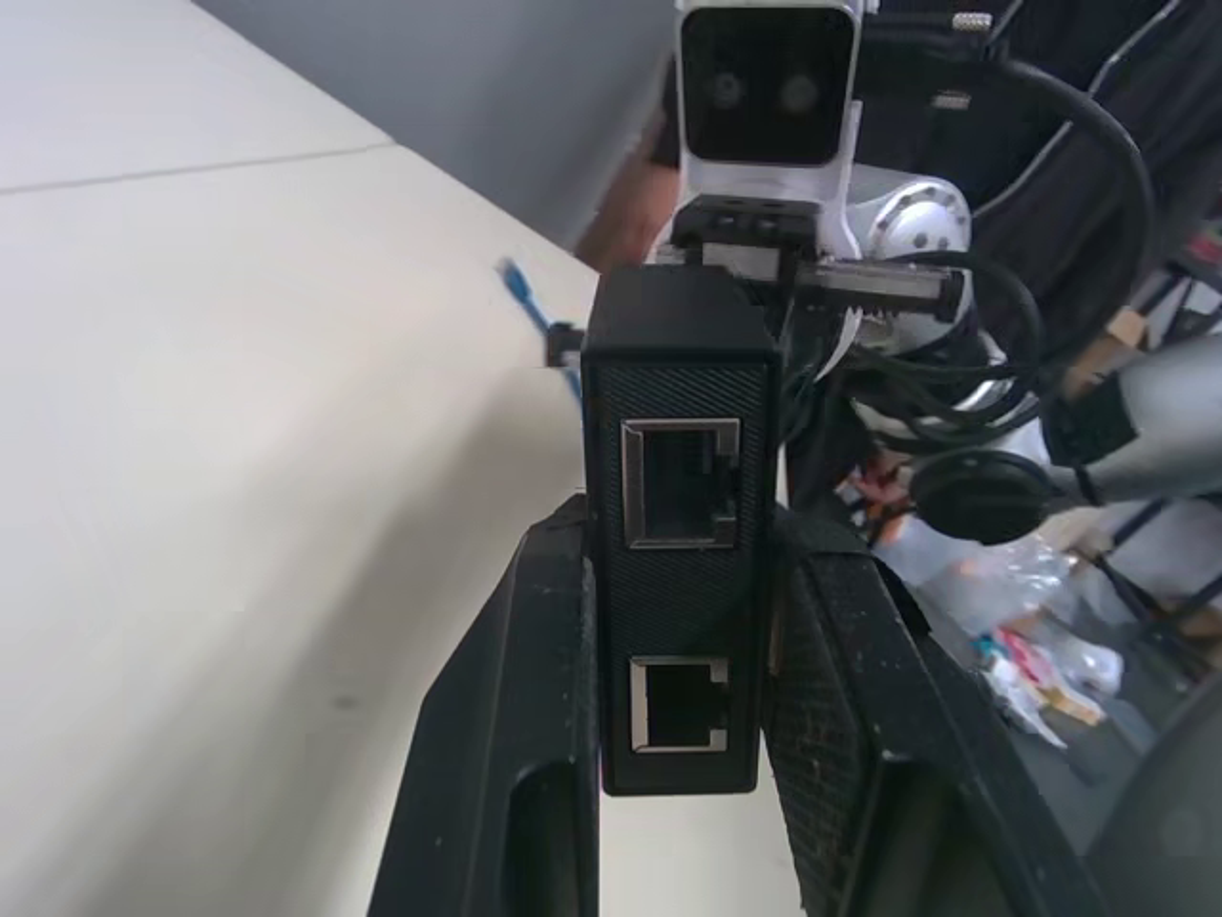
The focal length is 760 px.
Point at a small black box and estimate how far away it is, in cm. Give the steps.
Position in the image: (680, 362)
Opposite edges: (592, 530), (768, 530)
Span in the image = 768 - 592 = 176 px
Physical span: about 1.9 cm
Depth = focal length * physical span / span in the image = 760 * 1.9 / 176 = 8.2 cm
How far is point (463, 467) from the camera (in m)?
0.327
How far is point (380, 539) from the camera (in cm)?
26.5
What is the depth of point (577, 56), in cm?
83.0
